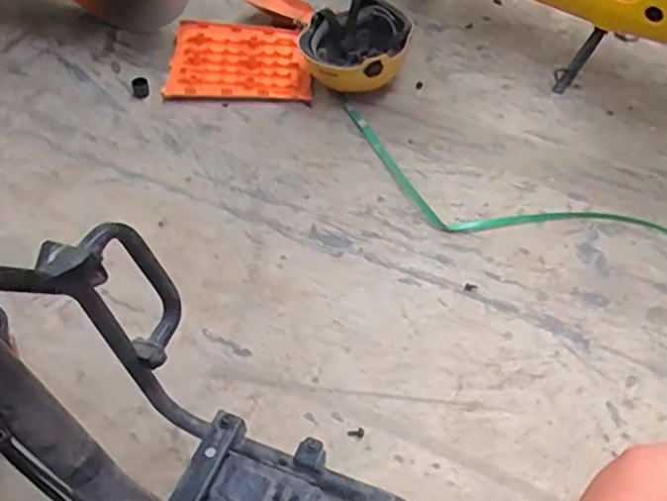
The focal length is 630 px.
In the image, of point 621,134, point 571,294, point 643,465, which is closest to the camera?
point 643,465

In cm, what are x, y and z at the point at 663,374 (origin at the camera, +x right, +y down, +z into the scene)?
(54.4, 20.5, 103.1)

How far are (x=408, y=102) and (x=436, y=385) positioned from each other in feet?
2.327

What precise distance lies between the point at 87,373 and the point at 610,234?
980 millimetres

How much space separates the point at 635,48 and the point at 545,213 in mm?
681

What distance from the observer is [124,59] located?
1517 millimetres

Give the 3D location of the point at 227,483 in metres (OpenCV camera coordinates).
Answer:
(-0.106, 0.231, 0.622)

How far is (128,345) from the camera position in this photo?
59.8cm

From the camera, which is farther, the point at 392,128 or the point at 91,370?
the point at 392,128

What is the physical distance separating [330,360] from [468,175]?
53.2 centimetres

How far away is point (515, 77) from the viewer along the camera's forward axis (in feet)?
5.057

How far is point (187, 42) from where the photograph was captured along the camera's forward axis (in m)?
1.523

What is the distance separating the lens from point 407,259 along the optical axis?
1.163 meters

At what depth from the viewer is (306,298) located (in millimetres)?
1091

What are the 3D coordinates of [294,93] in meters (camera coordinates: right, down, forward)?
(-0.090, -0.360, 1.437)

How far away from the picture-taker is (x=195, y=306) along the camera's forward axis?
1.044m

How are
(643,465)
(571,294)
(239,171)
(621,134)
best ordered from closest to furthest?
(643,465) → (571,294) → (239,171) → (621,134)

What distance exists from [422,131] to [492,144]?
6.29 inches

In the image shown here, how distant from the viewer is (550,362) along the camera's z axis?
3.364 ft

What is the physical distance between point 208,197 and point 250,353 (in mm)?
363

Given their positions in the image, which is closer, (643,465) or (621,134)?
(643,465)

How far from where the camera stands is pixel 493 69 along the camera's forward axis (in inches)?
61.39
